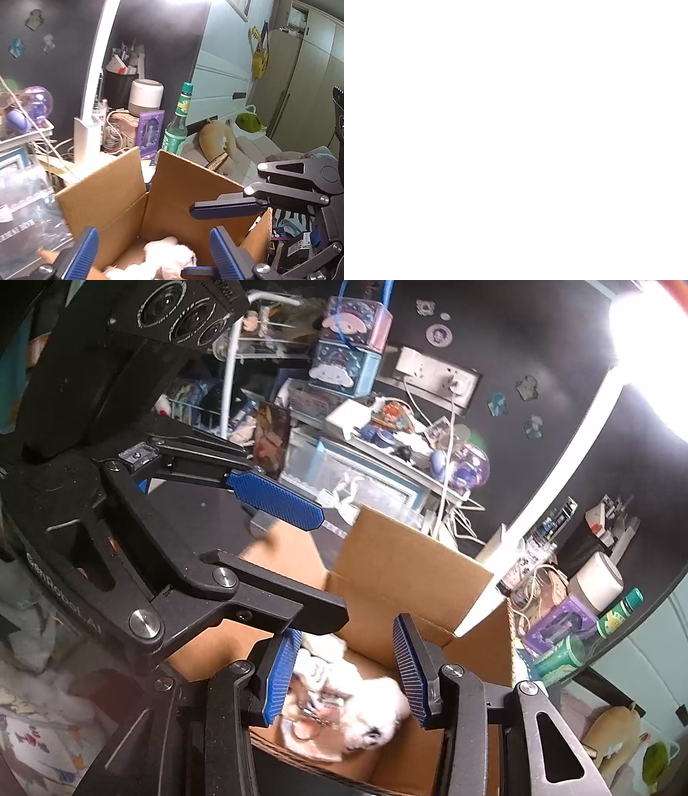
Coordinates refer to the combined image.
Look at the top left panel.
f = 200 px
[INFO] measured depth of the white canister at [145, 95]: 20.6in
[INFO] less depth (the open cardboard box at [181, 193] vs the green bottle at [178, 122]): The open cardboard box
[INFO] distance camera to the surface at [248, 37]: 61.8in
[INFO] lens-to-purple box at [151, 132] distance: 21.9in
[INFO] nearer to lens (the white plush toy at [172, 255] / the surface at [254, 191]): The surface at [254, 191]
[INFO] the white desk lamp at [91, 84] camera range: 14.4in
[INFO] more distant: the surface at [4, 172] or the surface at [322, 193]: The surface at [4, 172]
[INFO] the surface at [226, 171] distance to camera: 36.0in
